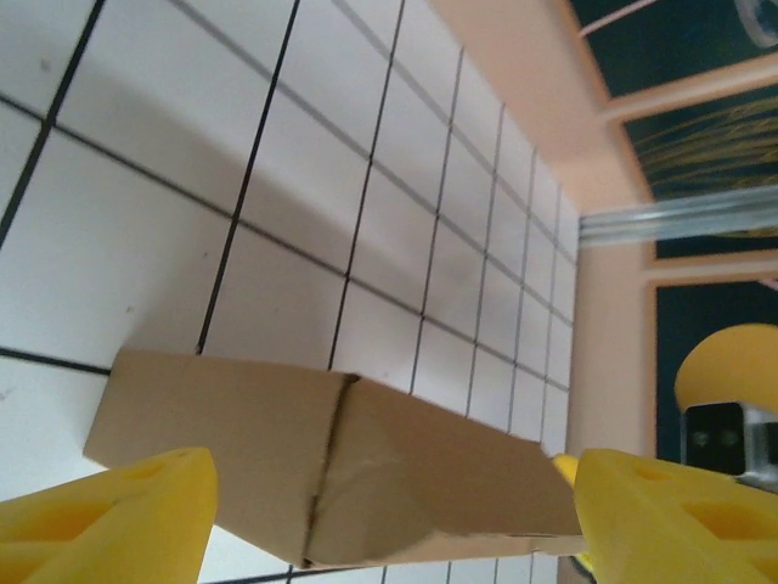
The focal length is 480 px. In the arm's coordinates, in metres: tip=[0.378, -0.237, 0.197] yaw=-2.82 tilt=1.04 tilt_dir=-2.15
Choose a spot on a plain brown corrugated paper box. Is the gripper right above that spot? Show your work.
Plain brown corrugated paper box: at (344, 471)
Where the gripper would land: (44, 401)
Error right in the image ≈ 0.020 m
Error up in the image ≈ -0.009 m
Image right, in the arm's axes = (cos(yaw), sin(yaw)) = (cos(-2.82), sin(-2.82)) = (-0.949, -0.316)
Image up, in the arm's axes = (-sin(yaw), cos(yaw)) = (0.316, -0.949)
Move = error right × image right + error up × image up = 0.020 × (-0.949, -0.316) + (-0.009) × (0.316, -0.949) = (-0.022, 0.002) m
New position = tip + move = (0.378, -0.237) + (-0.022, 0.002) = (0.356, -0.235) m
Distance to move = √((-0.022)² + 0.002²) = 0.022 m
Lined up (within 0.02 m)? 0.022 ≥ 0.02, so no
